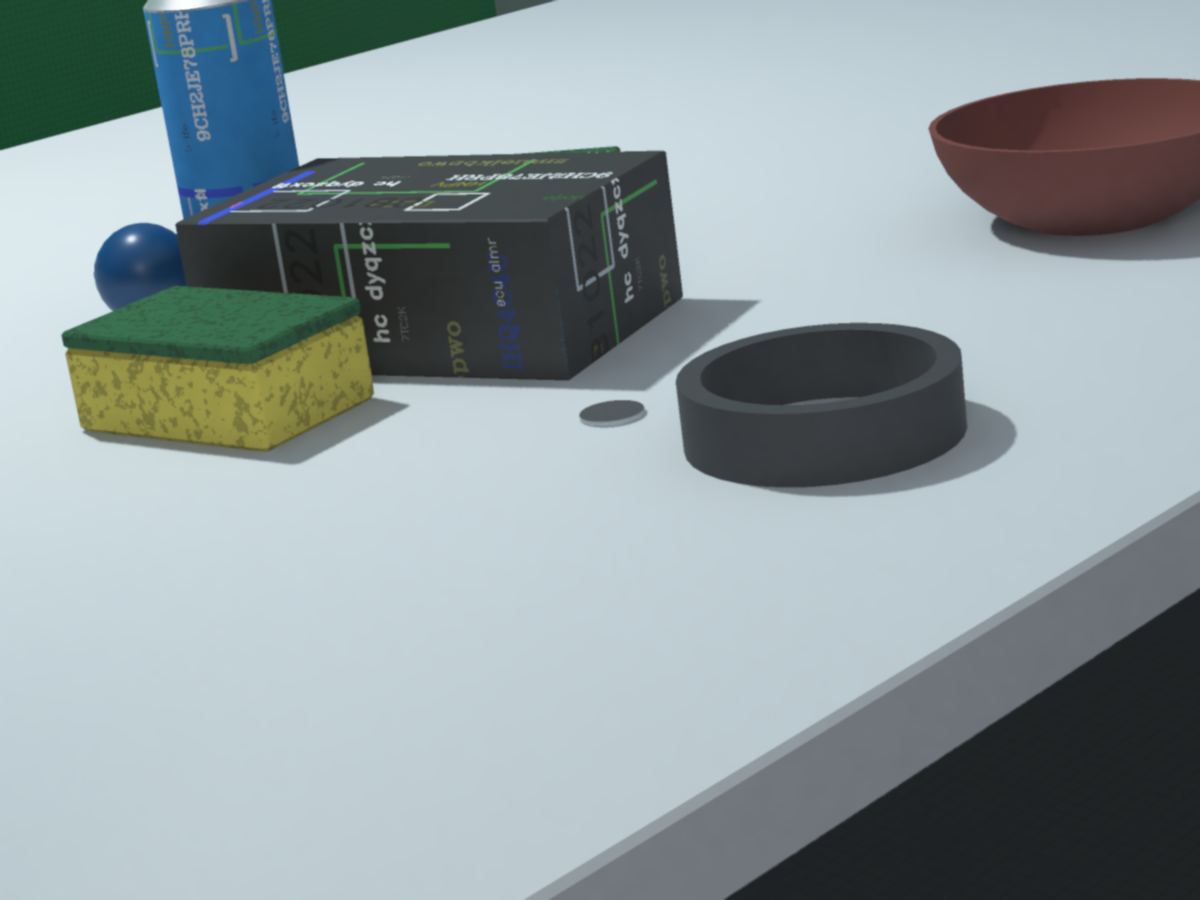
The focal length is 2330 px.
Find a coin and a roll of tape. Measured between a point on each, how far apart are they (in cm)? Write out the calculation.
Coin: at (612, 413), depth ≈ 79.8 cm
Roll of tape: at (822, 429), depth ≈ 70.6 cm
Offset in the image plane ≈ 6.3 cm
Depth offset = 79.8 − 70.6 = 9.2 cm
Distance = √(offset in the image plane² + depth offset²) = √(6.3² + 9.2²) = 11.2 cm
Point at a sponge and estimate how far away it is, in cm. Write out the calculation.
Pixel: (219, 366)
Edge pixels: (66, 358), (371, 378)
Size in the image = √((371 − 66)² + (378 − 358)²) = 306 px
True size ≈ 11.1 cm
Distance from the camera = focal length × true size ÷ size in the image = 2330 × 11.1 ÷ 306 = 84.5 cm
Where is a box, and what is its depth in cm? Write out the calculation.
Pixel: (459, 254)
Edge pixels: (185, 275), (678, 264)
Size in the image = √((678 − 185)² + (275 − 264)²) = 493 px
True size ≈ 19.2 cm
Distance from the camera = focal length × true size ÷ size in the image = 2330 × 19.2 ÷ 493 = 90.7 cm
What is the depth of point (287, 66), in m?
4.431
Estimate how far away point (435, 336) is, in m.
0.864
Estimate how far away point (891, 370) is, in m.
0.776
